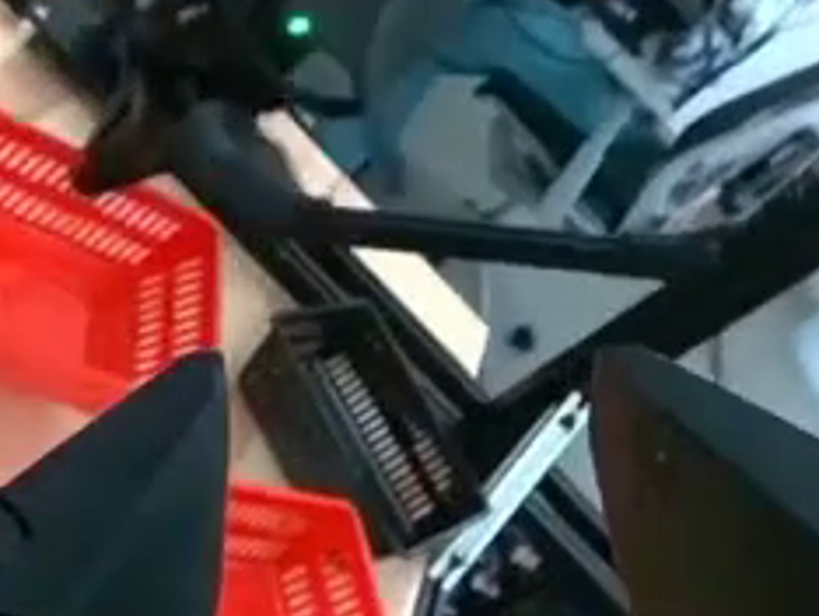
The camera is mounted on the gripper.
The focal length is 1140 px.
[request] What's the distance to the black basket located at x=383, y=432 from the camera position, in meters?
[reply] 0.735 meters
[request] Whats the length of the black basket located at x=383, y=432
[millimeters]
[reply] 165 millimeters
